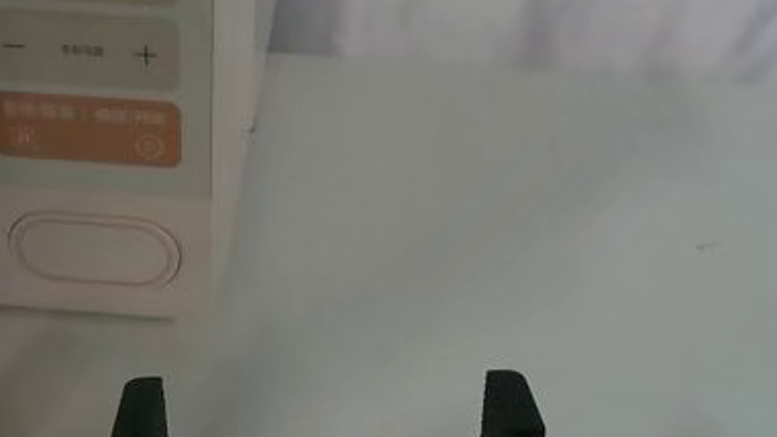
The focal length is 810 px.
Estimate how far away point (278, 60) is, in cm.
50.6
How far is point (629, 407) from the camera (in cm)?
27.5
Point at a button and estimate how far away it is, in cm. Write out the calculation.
Location: (90, 246)
Edge pixels: (10, 243), (181, 255)
Apparent span = sqrt((181 - 10)^2 + (255 - 243)^2) = 171 px
Actual span ≈ 5.7 cm
Distance from the camera = focal length * actual span / apparent span = 810 * 5.7 / 171 = 27.0 cm
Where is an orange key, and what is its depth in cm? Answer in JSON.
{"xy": [86, 131], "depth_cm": 24.2}
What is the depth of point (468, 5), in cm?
57.4
